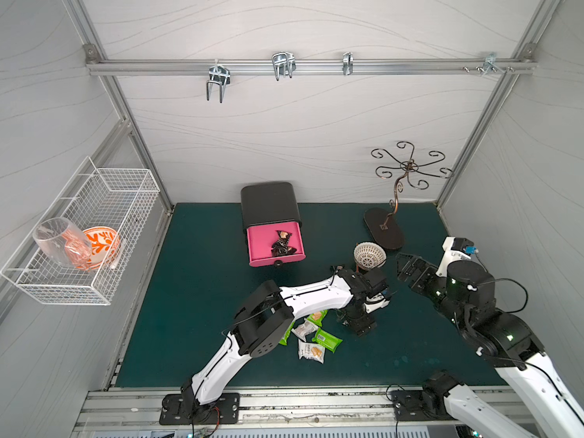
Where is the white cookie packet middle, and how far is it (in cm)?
(307, 328), 87.5 cm
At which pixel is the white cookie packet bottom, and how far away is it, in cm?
(310, 351), 82.7 cm
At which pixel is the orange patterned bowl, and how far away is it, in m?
(105, 242), 0.687 m
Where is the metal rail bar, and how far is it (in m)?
(517, 68), 0.808 m
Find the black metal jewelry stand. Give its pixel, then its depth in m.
(389, 237), 1.110 m
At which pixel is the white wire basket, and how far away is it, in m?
(96, 223), 0.755 m
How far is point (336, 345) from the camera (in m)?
0.85
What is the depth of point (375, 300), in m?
0.79
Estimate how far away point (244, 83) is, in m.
0.89
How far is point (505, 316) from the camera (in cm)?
48.2
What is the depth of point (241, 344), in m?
0.57
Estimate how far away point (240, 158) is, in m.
1.10
